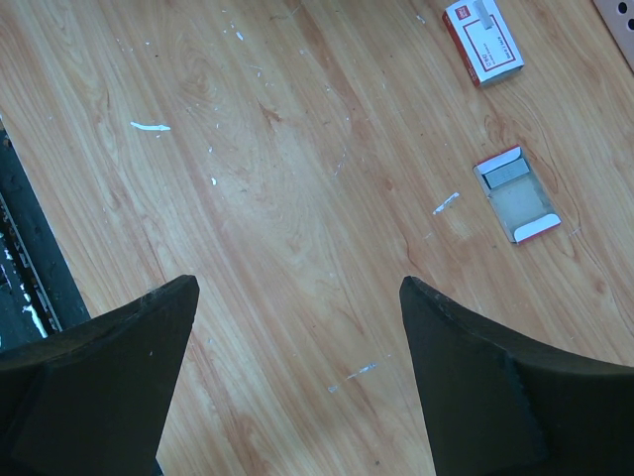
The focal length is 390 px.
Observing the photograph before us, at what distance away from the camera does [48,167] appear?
318 millimetres

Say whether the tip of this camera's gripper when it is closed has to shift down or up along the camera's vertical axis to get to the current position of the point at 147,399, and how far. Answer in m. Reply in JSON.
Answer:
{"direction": "down", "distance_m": 0.026}

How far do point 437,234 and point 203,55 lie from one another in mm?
244

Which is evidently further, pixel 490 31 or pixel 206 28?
pixel 206 28

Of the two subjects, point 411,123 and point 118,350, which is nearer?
point 118,350

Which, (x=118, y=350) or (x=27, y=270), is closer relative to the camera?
(x=118, y=350)

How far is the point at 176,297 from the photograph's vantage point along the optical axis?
12.9 cm

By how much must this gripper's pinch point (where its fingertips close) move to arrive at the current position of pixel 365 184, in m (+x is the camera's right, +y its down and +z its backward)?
(0.047, -0.060, -0.161)

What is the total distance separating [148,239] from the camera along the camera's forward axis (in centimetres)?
31.1

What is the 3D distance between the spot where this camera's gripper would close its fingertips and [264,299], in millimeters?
162

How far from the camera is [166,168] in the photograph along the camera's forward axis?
0.315m

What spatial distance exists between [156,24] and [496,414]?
1.221ft

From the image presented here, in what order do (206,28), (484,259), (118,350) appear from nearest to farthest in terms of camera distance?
(118,350), (484,259), (206,28)

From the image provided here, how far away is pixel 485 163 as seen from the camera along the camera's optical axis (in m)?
0.300

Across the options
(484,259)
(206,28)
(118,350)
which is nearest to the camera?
(118,350)

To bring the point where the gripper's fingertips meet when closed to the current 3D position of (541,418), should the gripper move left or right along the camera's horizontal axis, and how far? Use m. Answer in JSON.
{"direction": "right", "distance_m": 0.042}

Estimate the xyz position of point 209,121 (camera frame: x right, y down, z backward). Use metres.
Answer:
(-0.086, -0.094, -0.318)

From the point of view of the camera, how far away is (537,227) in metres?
0.294

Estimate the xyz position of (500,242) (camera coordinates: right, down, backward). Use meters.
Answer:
(0.148, 0.006, -0.304)

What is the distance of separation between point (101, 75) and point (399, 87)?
251 mm

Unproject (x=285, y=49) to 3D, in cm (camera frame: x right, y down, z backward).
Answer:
(-2.4, -15.6, -32.1)

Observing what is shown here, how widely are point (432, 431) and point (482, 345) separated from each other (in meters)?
0.046

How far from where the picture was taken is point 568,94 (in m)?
0.312

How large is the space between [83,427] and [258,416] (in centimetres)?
24.2

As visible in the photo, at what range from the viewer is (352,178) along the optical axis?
0.311 meters

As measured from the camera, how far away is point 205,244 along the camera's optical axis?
309mm

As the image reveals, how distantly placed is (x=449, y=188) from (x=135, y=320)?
267mm
